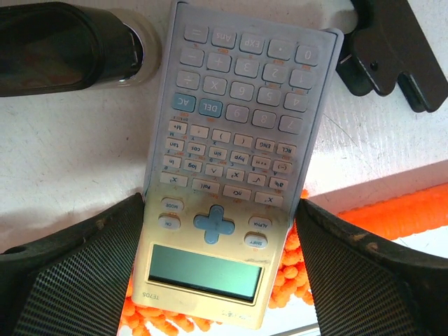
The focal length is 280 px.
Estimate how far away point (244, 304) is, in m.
0.154
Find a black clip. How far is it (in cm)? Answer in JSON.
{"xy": [386, 52], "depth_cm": 13.8}
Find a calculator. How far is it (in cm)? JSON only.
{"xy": [245, 85], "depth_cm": 11.9}
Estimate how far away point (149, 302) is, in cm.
15.6
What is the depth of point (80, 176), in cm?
17.3
